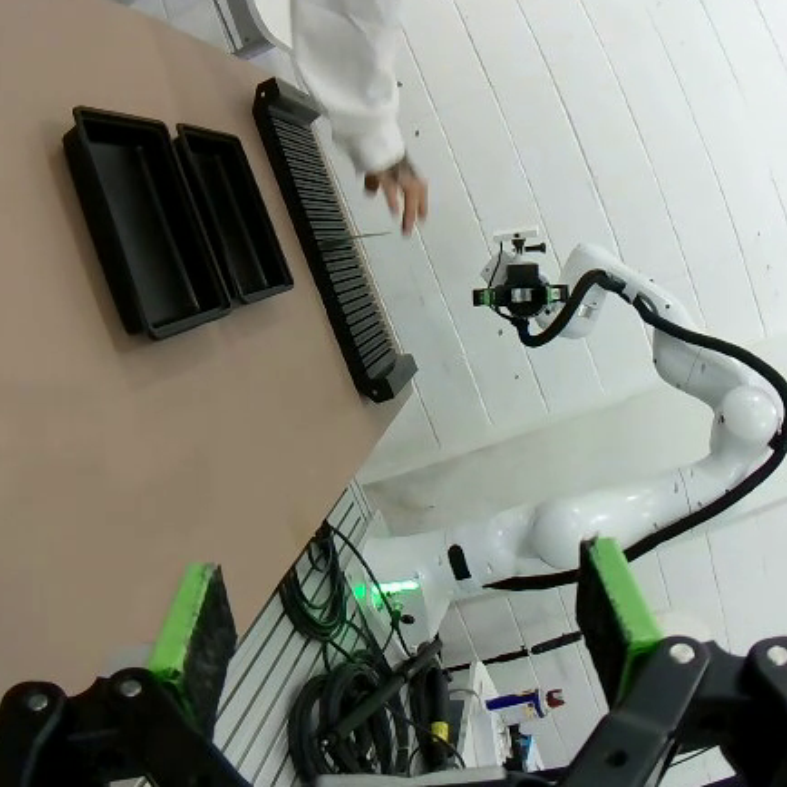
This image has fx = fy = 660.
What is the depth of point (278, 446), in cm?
62.6
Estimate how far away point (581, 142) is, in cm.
193.9
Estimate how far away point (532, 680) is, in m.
2.20
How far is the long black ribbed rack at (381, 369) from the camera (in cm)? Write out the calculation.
True span ≈ 47.2 cm
Edges: (270, 79), (393, 395)
Span in the image = √((393 - 270)² + (395 - 79)²) = 339 px
Depth = focal length · true span / span in the image = 660 · 47.2 / 339 = 91.9 cm
